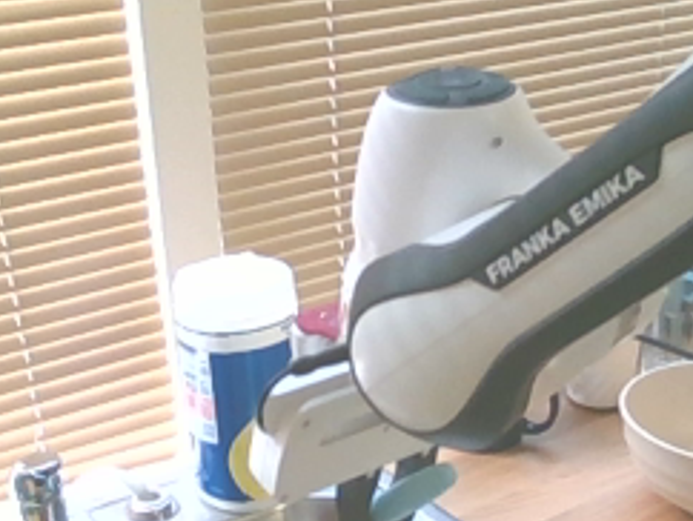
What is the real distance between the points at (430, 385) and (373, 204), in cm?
13.9
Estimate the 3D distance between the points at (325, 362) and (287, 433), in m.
0.047
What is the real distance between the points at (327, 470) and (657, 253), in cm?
31.3
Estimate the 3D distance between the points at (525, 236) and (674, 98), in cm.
8.1
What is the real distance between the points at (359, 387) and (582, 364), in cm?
16.2
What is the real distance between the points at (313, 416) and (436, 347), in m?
0.173
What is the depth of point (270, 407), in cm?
66.4
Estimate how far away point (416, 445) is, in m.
0.736
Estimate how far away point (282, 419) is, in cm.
66.5
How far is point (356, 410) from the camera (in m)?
0.688
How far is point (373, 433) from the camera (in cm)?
70.6
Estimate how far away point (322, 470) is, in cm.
69.9
